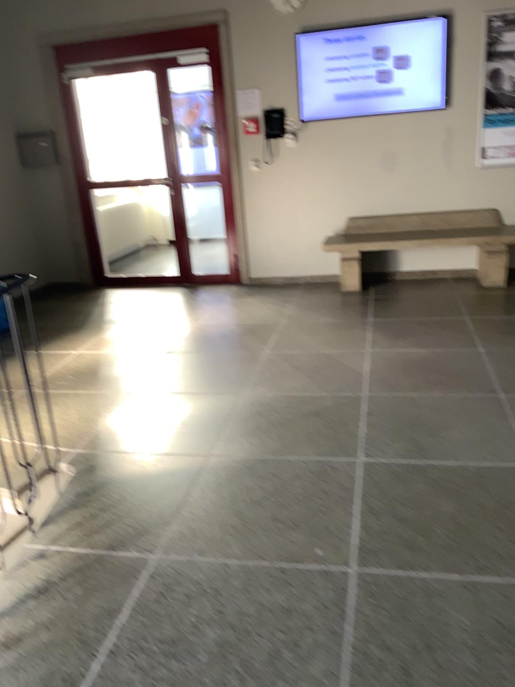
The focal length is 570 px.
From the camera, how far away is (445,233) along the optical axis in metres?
4.89

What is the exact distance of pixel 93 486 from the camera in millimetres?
2479

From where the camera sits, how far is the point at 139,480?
2492mm

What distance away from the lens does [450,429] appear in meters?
2.68

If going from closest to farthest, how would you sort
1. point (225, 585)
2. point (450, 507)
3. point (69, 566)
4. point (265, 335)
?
point (225, 585) < point (69, 566) < point (450, 507) < point (265, 335)

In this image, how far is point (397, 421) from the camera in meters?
2.78

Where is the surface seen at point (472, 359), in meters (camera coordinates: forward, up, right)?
(3.46, -0.11, 1.30)

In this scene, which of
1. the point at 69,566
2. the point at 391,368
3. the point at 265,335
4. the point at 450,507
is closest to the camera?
the point at 69,566

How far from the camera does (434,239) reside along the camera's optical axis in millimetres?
4918

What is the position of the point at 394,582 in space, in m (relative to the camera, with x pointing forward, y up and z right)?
(1.79, -0.76, 0.43)

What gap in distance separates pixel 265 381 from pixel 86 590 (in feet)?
5.73

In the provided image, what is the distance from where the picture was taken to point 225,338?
166 inches

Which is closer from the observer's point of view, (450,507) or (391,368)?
(450,507)

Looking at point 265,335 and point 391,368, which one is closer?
point 391,368

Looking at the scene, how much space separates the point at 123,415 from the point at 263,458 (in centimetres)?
92

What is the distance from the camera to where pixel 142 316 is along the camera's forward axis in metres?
4.90

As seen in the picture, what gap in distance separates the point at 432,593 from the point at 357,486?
0.62m

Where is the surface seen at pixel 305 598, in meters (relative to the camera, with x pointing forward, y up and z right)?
(1.76, -0.80, 0.15)

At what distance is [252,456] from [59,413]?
4.07ft

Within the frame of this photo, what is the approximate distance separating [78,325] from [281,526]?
3.25 m

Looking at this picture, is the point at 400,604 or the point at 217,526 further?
the point at 217,526

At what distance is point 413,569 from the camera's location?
184 cm

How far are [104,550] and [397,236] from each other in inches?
149
